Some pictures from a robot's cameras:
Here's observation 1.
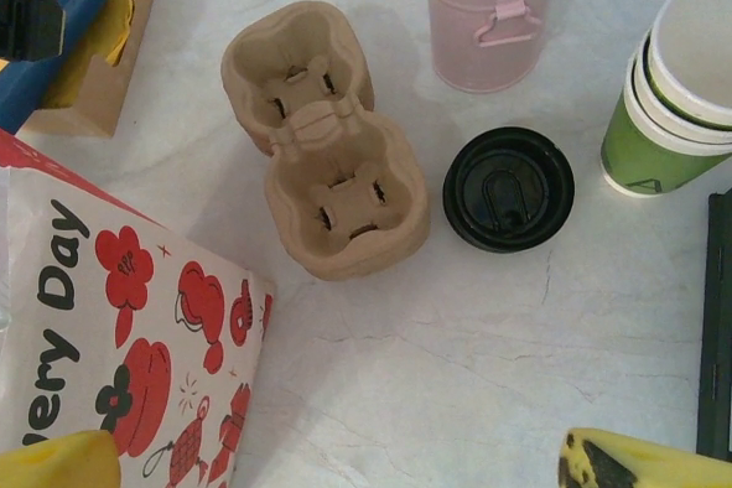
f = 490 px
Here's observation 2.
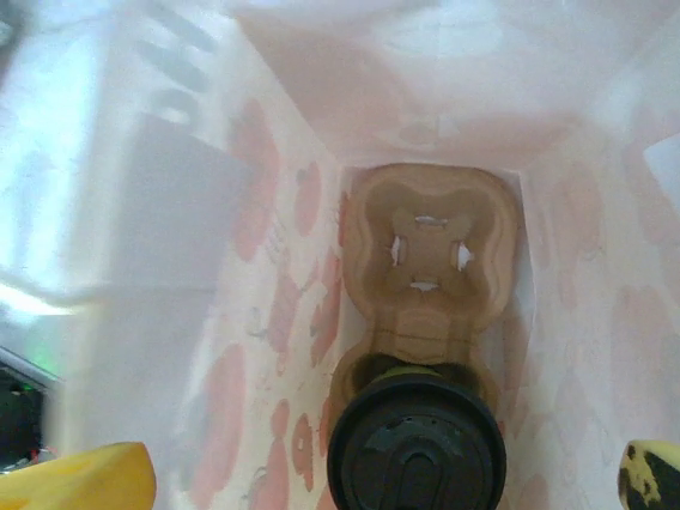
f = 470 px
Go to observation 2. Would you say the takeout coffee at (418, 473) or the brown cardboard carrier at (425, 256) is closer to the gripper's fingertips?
takeout coffee
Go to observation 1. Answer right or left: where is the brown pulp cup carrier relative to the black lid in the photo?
left
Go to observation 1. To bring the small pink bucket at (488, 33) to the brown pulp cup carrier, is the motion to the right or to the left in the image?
left
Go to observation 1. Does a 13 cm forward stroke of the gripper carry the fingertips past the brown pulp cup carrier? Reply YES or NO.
NO
